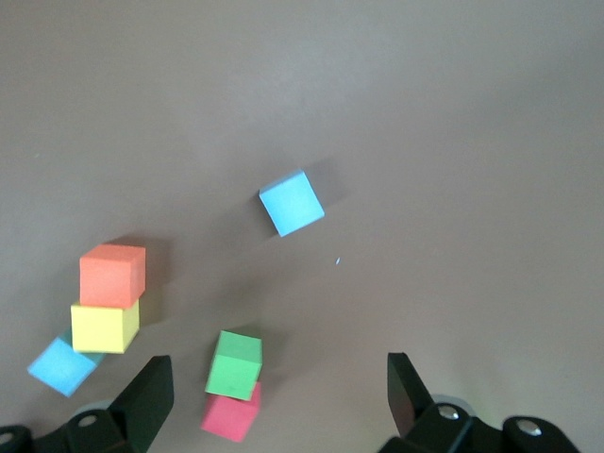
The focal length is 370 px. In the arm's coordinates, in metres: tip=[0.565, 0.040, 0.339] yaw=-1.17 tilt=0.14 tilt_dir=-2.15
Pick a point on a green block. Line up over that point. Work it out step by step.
Green block: at (238, 356)
Going straight down, the gripper lands at: (274, 222)
Gap right in the image ≈ -0.053 m
Gap up in the image ≈ -0.183 m
Image right, in the arm's axes = (cos(yaw), sin(yaw)) = (cos(-1.17), sin(-1.17)) = (0.390, -0.921)
Image up, in the arm's axes = (-sin(yaw), cos(yaw)) = (0.921, 0.390)
Move = gap right * image right + gap up * image up = -0.053 * (0.390, -0.921) + (-0.183) * (0.921, 0.390) = (-0.189, -0.023) m
New position = tip + move = (0.565, 0.040) + (-0.189, -0.023) = (0.376, 0.017) m
Length of the move = sqrt((-0.189)^2 + (-0.023)^2) = 0.190 m
Lined up before the move (within 0.02 m)? 0.190 >= 0.02, so no
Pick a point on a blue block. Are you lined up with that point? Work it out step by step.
Blue block: at (61, 367)
Going straight down, the gripper lands at: (274, 222)
Gap right in the image ≈ -0.273 m
Gap up in the image ≈ -0.179 m
Image right, in the arm's axes = (cos(yaw), sin(yaw)) = (cos(-1.17), sin(-1.17)) = (0.390, -0.921)
Image up, in the arm's axes = (-sin(yaw), cos(yaw)) = (0.921, 0.390)
Move = gap right * image right + gap up * image up = -0.273 * (0.390, -0.921) + (-0.179) * (0.921, 0.390) = (-0.271, 0.182) m
New position = tip + move = (0.565, 0.040) + (-0.271, 0.182) = (0.294, 0.222) m
Length of the move = sqrt((-0.271)^2 + 0.182^2) = 0.326 m
Lined up (within 0.02 m)? 0.326 >= 0.02, so no
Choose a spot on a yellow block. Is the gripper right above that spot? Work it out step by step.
Yellow block: at (101, 329)
Going straight down, the gripper lands at: (274, 222)
Gap right in the image ≈ -0.218 m
Gap up in the image ≈ -0.128 m
Image right, in the arm's axes = (cos(yaw), sin(yaw)) = (cos(-1.17), sin(-1.17)) = (0.390, -0.921)
Image up, in the arm's axes = (-sin(yaw), cos(yaw)) = (0.921, 0.390)
Move = gap right * image right + gap up * image up = -0.218 * (0.390, -0.921) + (-0.128) * (0.921, 0.390) = (-0.203, 0.151) m
New position = tip + move = (0.565, 0.040) + (-0.203, 0.151) = (0.362, 0.191) m
Length of the move = sqrt((-0.203)^2 + 0.151^2) = 0.253 m
Lined up (within 0.02 m)? 0.253 >= 0.02, so no
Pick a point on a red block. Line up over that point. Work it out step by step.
Red block: at (229, 417)
Going straight down, the gripper lands at: (274, 222)
Gap right in the image ≈ -0.069 m
Gap up in the image ≈ -0.274 m
Image right, in the arm's axes = (cos(yaw), sin(yaw)) = (cos(-1.17), sin(-1.17)) = (0.390, -0.921)
Image up, in the arm's axes = (-sin(yaw), cos(yaw)) = (0.921, 0.390)
Move = gap right * image right + gap up * image up = -0.069 * (0.390, -0.921) + (-0.274) * (0.921, 0.390) = (-0.279, -0.043) m
New position = tip + move = (0.565, 0.040) + (-0.279, -0.043) = (0.286, -0.003) m
Length of the move = sqrt((-0.279)^2 + (-0.043)^2) = 0.282 m
Lined up before the move (within 0.02 m)? 0.282 >= 0.02, so no
